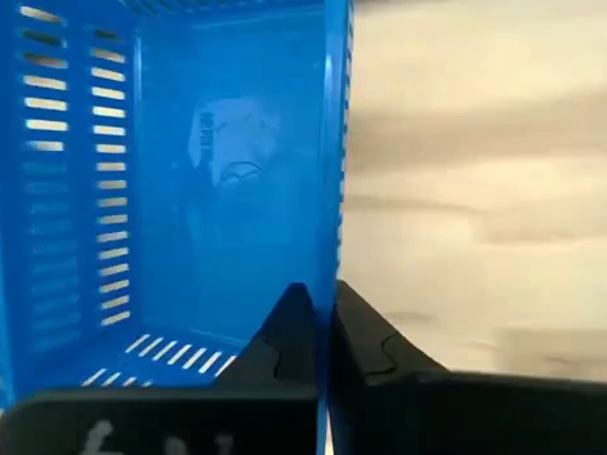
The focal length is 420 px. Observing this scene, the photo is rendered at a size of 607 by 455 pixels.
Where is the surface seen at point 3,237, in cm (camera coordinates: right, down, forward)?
(-9.5, 0.3, 12.3)

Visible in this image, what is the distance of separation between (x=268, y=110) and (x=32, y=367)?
0.124 meters

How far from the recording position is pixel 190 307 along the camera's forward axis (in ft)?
0.564

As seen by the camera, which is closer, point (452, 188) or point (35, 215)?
point (35, 215)

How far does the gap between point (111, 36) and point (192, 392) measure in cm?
16.4

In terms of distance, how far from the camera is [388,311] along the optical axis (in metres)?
0.244

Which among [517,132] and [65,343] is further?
[517,132]

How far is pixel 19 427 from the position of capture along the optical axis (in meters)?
0.034

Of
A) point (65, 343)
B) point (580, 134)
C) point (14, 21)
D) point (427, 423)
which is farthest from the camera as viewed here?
point (580, 134)

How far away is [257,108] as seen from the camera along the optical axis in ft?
0.520

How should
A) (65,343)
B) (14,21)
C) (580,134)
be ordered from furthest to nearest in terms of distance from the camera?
1. (580,134)
2. (65,343)
3. (14,21)

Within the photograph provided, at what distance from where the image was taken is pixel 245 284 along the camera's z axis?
166 mm

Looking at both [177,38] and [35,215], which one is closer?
[35,215]

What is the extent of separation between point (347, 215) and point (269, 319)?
0.561 feet

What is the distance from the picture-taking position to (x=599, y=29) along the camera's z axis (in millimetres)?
221

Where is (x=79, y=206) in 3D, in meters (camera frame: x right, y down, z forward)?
(-0.084, -0.008, 0.149)

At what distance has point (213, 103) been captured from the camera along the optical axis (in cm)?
16.2

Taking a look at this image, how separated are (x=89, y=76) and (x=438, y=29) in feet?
0.606

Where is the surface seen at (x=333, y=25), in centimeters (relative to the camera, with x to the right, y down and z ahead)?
(0.6, -4.0, 8.4)

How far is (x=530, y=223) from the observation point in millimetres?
228

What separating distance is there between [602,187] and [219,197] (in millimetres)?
189

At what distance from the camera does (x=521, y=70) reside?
22.9 cm
